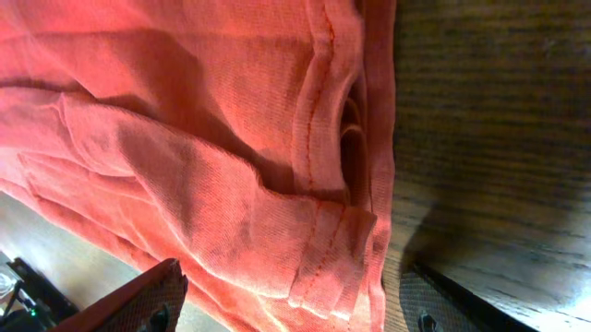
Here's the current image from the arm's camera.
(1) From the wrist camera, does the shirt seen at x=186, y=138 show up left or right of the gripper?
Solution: Left.
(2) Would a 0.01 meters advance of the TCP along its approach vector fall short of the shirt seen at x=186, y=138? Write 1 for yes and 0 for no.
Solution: 1
